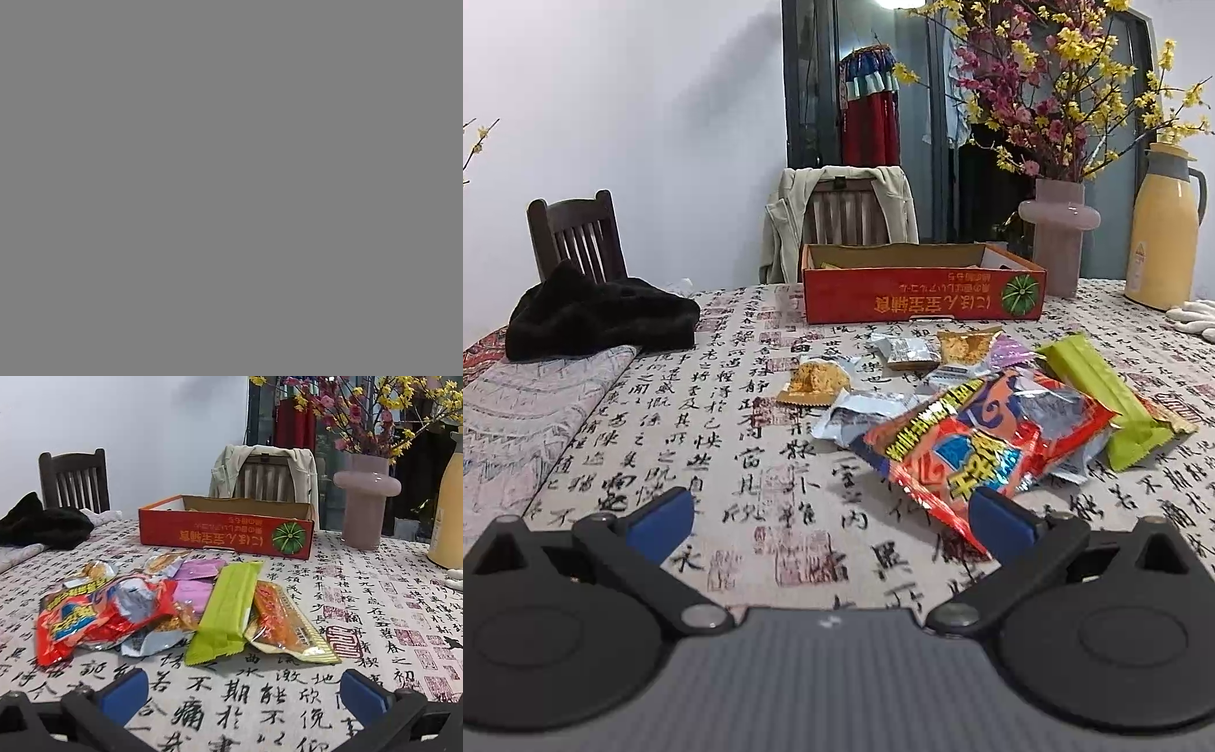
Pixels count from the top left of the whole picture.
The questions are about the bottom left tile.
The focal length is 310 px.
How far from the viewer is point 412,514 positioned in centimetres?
334.5

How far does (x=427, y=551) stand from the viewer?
2.134 feet

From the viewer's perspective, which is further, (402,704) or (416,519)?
(416,519)

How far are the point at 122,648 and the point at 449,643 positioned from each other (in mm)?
340

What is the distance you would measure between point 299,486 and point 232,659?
1.247 m

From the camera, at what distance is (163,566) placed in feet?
1.189

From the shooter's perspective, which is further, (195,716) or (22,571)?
(22,571)

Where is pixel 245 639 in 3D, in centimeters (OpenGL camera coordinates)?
(1.1, -6.1, -25.0)

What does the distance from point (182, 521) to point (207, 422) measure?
155.6 cm

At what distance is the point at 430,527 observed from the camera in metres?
3.279

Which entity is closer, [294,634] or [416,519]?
[294,634]

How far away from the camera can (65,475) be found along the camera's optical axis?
1051 millimetres

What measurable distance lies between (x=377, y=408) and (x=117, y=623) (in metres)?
0.606

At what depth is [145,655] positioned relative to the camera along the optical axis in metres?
0.254

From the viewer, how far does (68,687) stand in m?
0.215

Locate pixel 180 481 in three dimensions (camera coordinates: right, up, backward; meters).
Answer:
(-0.329, 0.536, -1.962)

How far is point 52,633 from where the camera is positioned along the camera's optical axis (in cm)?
25.4
